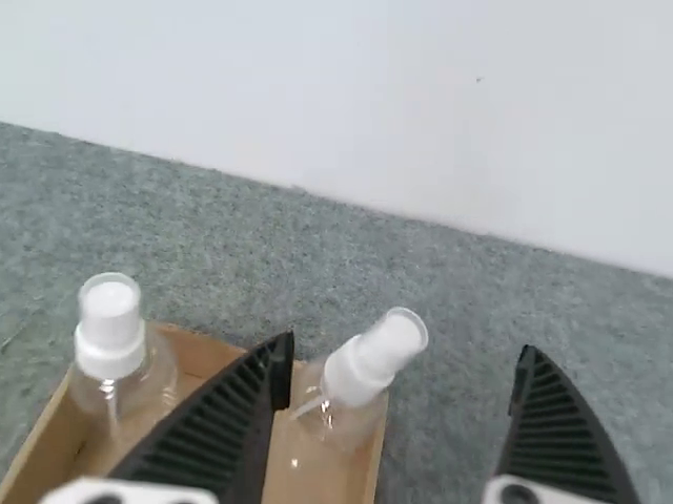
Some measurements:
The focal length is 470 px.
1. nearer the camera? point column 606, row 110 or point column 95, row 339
point column 95, row 339
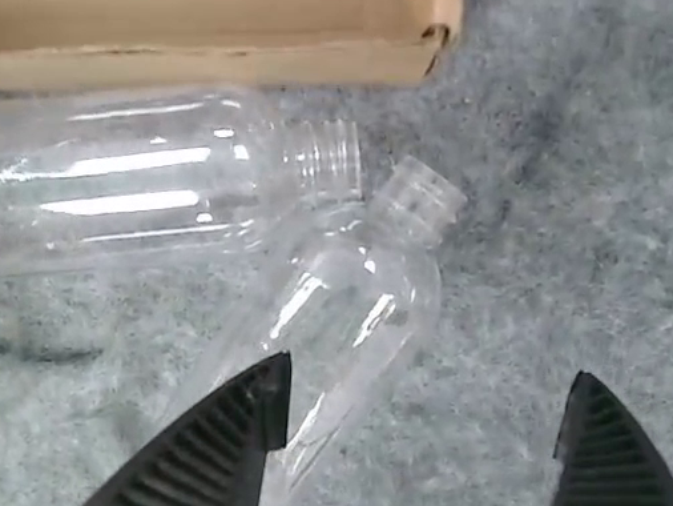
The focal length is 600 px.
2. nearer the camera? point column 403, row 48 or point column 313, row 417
point column 403, row 48
